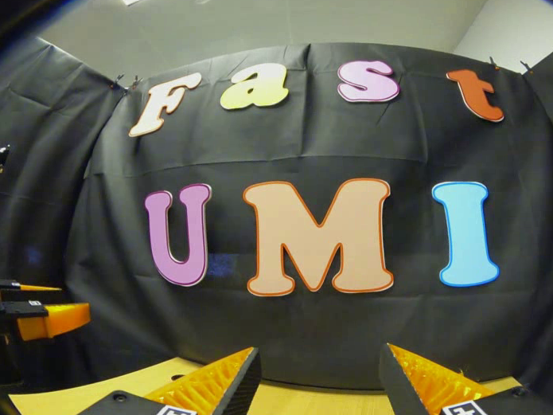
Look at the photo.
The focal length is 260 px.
Estimate the distance from the camera to pixel 430,161.
[A] 27.2 cm
[B] 59.4 cm
[C] 12.4 cm
[D] 129.8 cm
[B]
Of pixel 506,373 and pixel 104,276, which sits deeper in the scene?
[A] pixel 104,276
[B] pixel 506,373
[A]
Let me know the depth of pixel 297,163.
[A] 119.4 cm
[B] 69.2 cm
[B]
